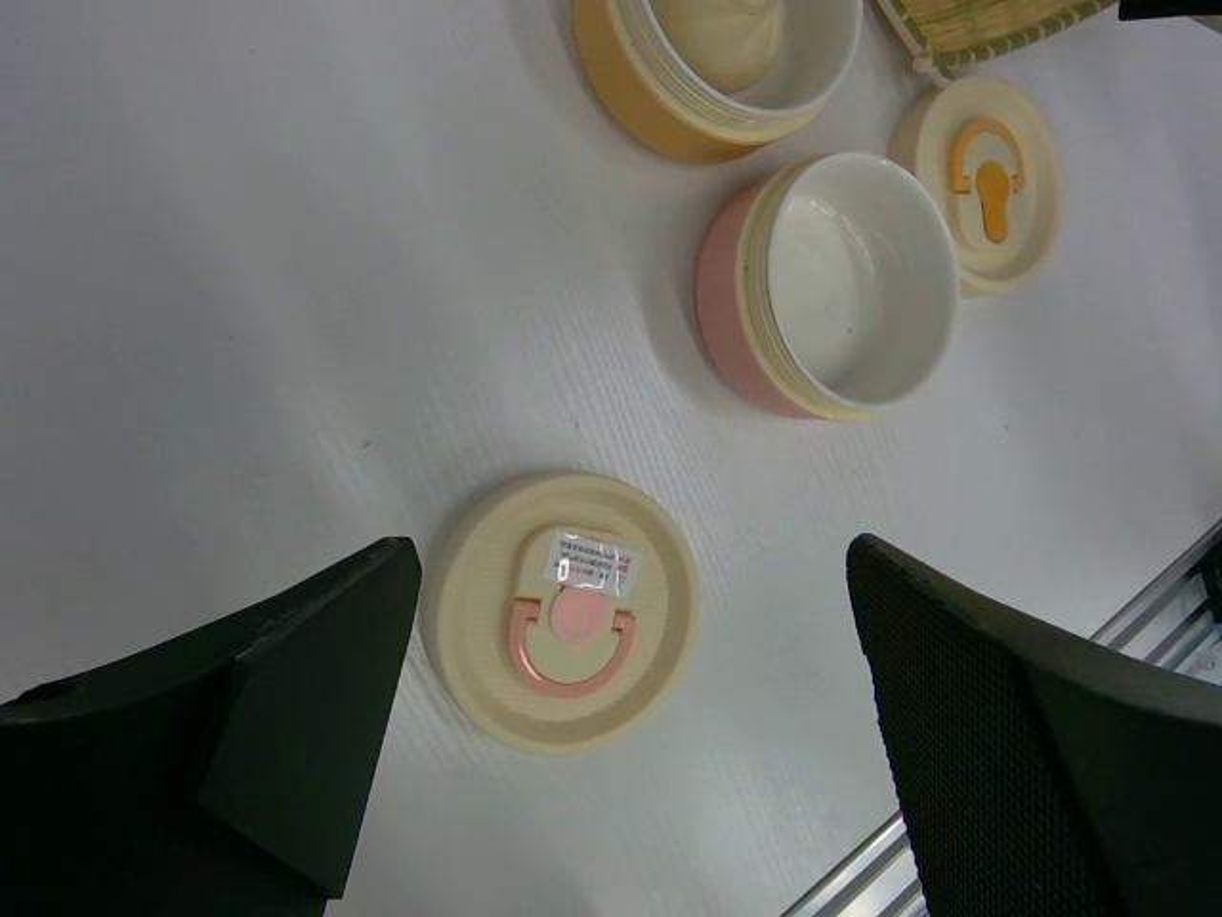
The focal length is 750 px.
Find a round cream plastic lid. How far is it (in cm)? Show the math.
Pixel: (562, 597)
Edges: (498, 739), (625, 486)
Apparent size = √((625 − 498)² + (739 − 486)²) = 283 px
True size ≈ 11.2 cm
Distance from the camera = focal length × true size ÷ apparent size = 750 × 11.2 ÷ 283 = 29.7 cm
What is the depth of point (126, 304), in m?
0.25
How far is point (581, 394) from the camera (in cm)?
31.9
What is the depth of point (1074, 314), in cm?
45.9
